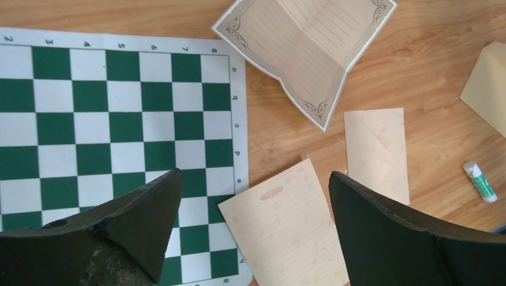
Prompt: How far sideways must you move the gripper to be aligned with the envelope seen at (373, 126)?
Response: Maybe 0.183m right.

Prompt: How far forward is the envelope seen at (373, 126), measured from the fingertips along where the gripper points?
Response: Still 0.199m.

